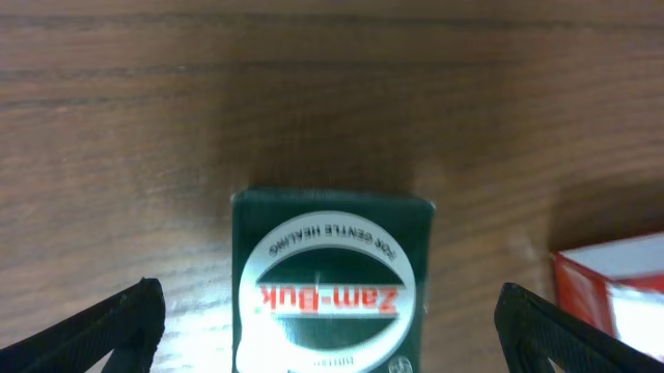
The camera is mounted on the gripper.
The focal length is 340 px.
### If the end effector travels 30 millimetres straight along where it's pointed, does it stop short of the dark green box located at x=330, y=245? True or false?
false

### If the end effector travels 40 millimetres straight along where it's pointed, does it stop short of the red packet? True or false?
false

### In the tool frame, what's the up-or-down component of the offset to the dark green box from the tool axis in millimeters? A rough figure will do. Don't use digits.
up: twelve millimetres

